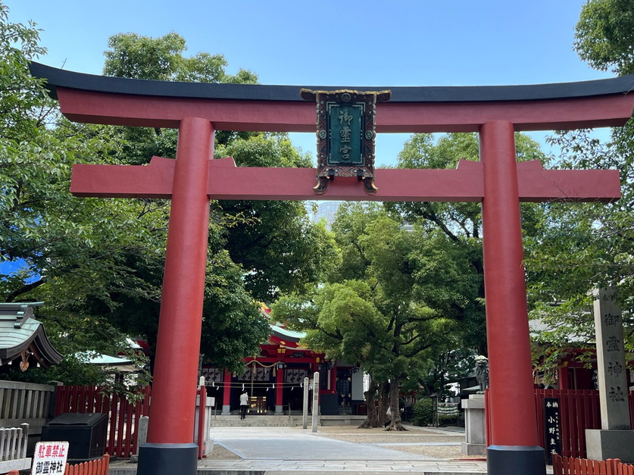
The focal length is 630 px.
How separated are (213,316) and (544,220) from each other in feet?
28.1

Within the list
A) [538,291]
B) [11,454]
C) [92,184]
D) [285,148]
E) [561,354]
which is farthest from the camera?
[285,148]

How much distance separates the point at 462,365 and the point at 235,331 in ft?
68.2

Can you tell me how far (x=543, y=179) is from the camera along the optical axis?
33.3 feet

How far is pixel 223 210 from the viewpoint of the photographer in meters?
19.2

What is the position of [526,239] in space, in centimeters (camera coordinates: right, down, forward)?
(439, 5, 1296)

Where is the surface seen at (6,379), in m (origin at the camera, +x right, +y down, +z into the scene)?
(-5.93, 2.72, 12.48)

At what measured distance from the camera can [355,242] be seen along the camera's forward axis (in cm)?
3101

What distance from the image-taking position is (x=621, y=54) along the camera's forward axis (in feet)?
44.5

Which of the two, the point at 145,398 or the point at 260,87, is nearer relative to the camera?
the point at 260,87

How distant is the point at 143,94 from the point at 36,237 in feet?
10.00

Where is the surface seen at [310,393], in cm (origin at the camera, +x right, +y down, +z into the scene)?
(-32, 891, 3586)

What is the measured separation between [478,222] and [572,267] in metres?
16.5

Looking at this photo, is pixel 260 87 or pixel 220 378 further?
pixel 220 378

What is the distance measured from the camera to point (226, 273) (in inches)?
640

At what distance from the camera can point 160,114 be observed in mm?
10791

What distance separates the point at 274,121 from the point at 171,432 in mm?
5225

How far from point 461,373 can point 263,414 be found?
1154 centimetres

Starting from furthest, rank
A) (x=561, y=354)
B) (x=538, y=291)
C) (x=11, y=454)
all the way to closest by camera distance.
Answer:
1. (x=561, y=354)
2. (x=538, y=291)
3. (x=11, y=454)

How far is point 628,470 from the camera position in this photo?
314 inches

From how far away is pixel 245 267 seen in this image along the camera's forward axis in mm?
21143

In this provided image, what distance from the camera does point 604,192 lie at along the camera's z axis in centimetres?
1001

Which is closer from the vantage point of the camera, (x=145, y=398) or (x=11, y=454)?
(x=11, y=454)
